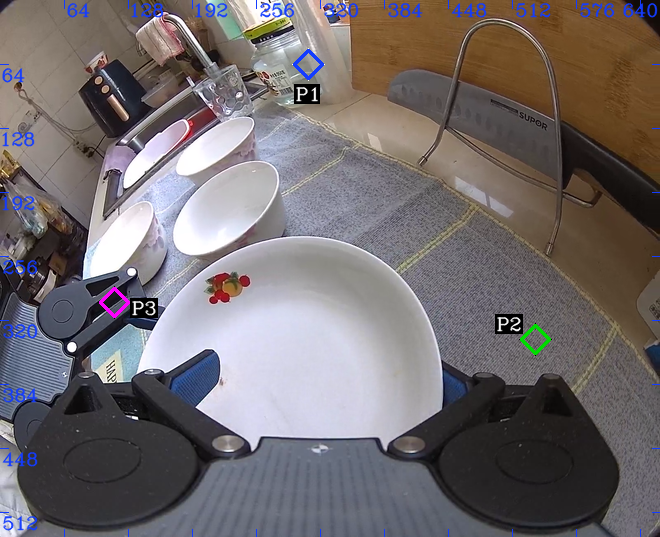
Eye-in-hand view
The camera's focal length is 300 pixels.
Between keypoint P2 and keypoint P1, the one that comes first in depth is keypoint P2.
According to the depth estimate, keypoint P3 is 184 mm from the camera.
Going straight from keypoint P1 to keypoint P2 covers 445 mm.
